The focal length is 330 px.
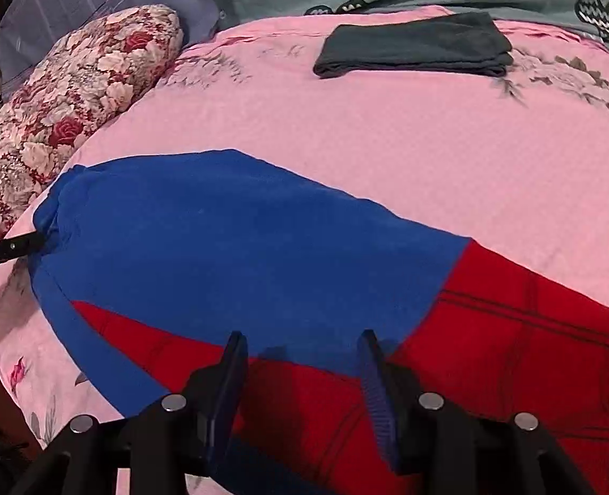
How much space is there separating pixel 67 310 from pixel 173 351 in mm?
111

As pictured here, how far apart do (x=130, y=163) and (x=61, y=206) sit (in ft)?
0.305

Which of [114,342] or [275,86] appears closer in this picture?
[114,342]

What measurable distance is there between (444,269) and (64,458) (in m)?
0.164

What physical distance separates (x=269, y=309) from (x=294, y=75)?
1.196 ft

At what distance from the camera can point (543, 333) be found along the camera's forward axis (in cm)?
11.3

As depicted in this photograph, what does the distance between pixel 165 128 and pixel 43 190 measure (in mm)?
282

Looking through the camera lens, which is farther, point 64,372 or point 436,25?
point 436,25

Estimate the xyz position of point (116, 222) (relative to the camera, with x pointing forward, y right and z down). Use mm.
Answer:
(240, -156, -21)

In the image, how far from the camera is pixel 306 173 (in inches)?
9.86

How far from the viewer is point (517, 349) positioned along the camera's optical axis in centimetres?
11.2

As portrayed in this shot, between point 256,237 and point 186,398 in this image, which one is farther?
point 256,237

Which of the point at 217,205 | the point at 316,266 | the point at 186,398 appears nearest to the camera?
the point at 186,398

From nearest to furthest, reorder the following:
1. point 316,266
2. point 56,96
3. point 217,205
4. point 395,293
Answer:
point 395,293, point 316,266, point 217,205, point 56,96

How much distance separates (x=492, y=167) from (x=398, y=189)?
0.076 meters

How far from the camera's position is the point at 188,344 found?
0.151 meters

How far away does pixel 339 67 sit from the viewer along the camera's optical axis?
0.362 m

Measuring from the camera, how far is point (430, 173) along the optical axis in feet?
0.716

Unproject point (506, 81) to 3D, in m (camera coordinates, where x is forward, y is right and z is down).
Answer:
(0.279, 0.223, -0.186)

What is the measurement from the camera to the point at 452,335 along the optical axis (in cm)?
12.6

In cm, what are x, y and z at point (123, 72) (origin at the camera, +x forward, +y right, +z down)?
(53.8, -37.6, -36.9)

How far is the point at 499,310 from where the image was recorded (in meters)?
0.127

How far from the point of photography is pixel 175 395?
0.253 feet
